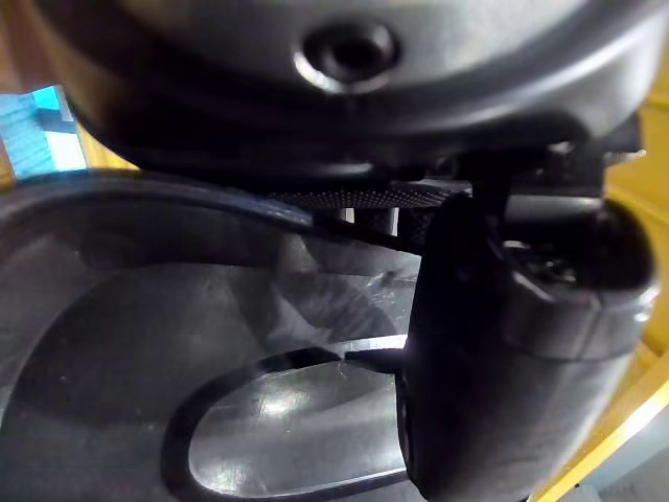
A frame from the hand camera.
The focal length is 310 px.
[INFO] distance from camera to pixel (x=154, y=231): 6cm
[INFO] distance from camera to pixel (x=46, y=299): 6cm
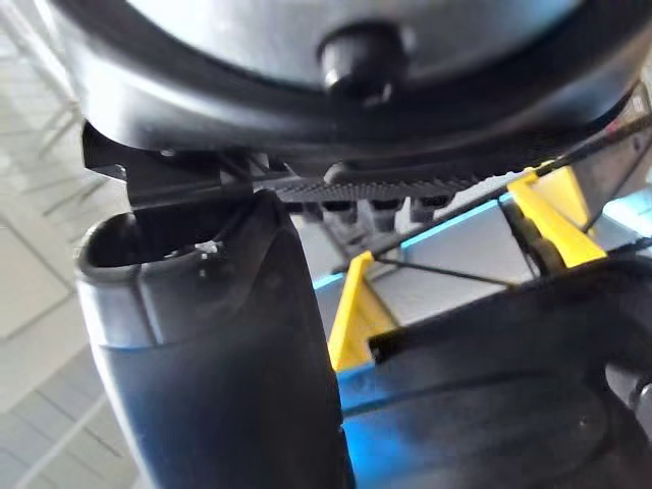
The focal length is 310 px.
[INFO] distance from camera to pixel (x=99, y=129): 6cm
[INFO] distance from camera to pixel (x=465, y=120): 5cm
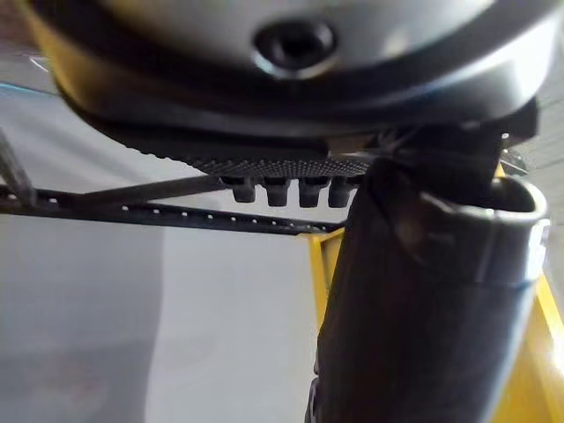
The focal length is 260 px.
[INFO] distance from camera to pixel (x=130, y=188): 47cm
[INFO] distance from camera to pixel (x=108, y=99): 4cm
